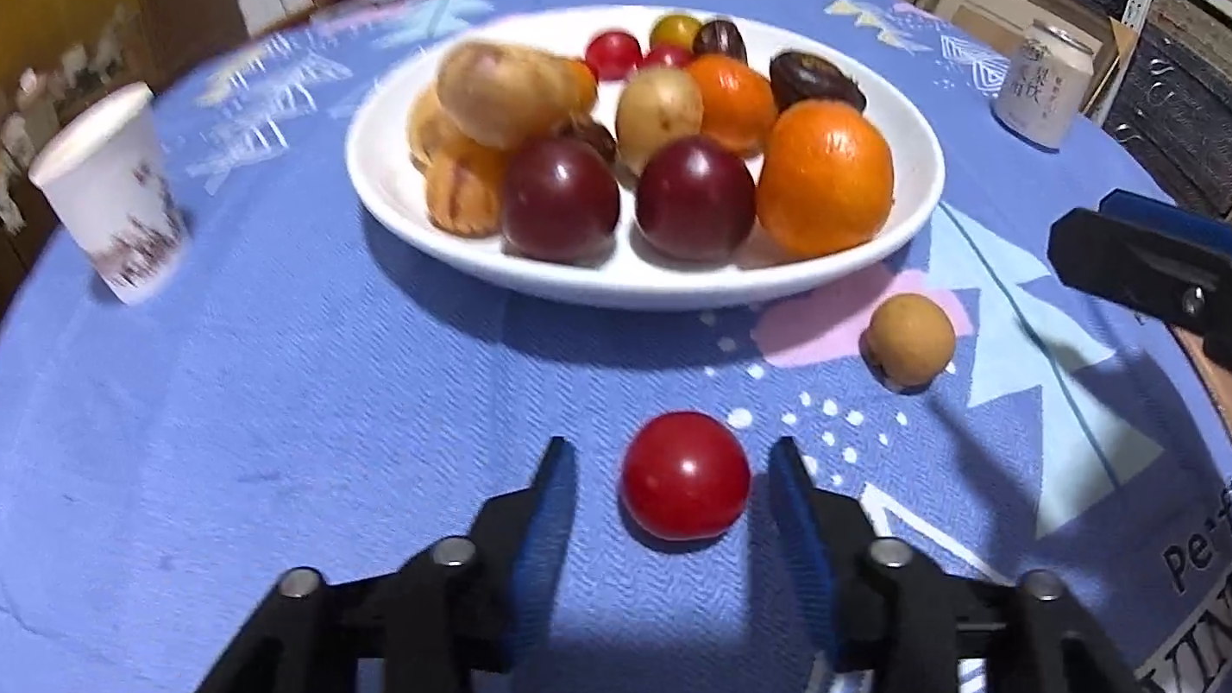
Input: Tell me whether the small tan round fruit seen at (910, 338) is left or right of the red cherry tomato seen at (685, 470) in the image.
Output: right
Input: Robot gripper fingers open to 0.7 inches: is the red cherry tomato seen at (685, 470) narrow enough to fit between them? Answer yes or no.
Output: no
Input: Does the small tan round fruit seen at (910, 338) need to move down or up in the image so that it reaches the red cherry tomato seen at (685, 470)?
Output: down
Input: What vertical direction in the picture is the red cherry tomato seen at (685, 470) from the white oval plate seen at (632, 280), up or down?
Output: down
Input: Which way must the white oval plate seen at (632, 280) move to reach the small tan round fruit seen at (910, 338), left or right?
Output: right
